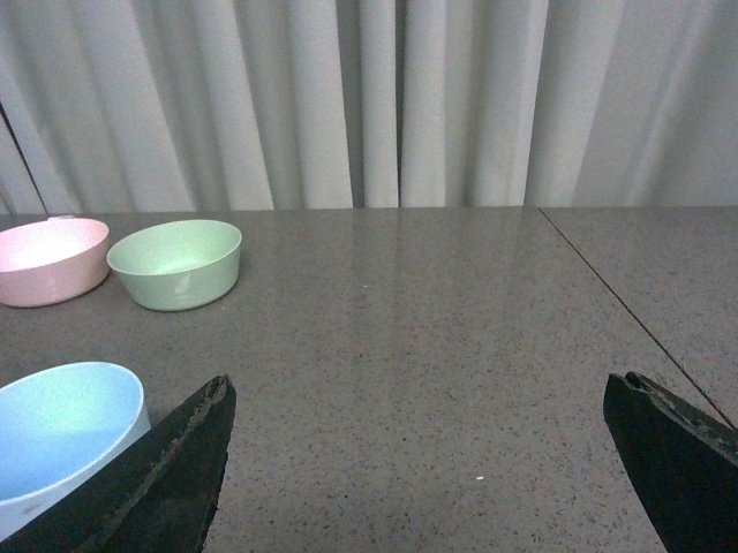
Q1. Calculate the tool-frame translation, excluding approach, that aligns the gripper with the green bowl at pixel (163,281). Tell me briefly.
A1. Go 0.179 m to the left and 0.119 m down.

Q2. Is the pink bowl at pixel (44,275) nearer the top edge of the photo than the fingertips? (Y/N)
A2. Y.

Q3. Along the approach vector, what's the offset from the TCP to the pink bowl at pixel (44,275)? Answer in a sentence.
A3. The remaining forward travel before the fingers are even with the pink bowl at pixel (44,275) is 0.267 m.

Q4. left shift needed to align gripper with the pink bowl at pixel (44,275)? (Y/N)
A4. Y.

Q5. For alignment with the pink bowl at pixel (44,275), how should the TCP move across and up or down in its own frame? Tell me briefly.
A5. It's 0.291 m to the left and 0.123 m down.

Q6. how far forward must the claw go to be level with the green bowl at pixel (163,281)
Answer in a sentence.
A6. The forward distance from the fingertips along the gripper's axis to the green bowl at pixel (163,281) is 0.250 m.

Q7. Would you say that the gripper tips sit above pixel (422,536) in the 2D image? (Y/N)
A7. Y.

